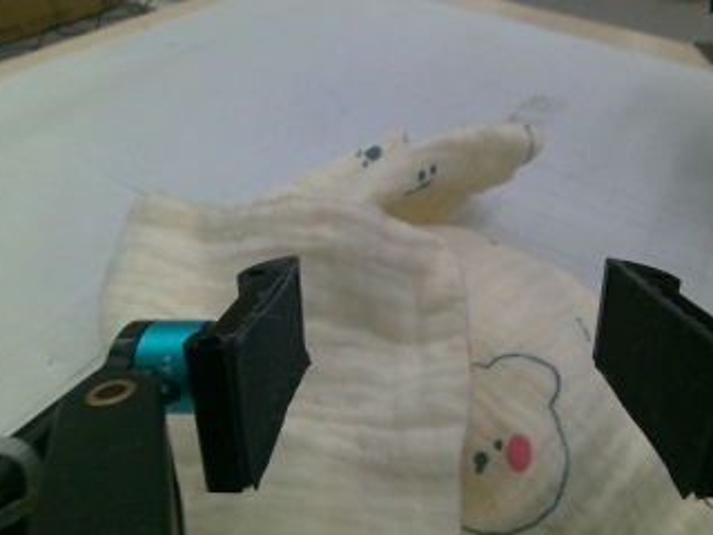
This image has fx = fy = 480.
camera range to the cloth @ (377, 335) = 103 mm
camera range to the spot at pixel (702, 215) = 227 mm
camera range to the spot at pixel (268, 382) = 72 mm
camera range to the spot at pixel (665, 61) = 366 mm
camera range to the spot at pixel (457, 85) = 329 mm
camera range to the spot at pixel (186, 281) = 131 mm
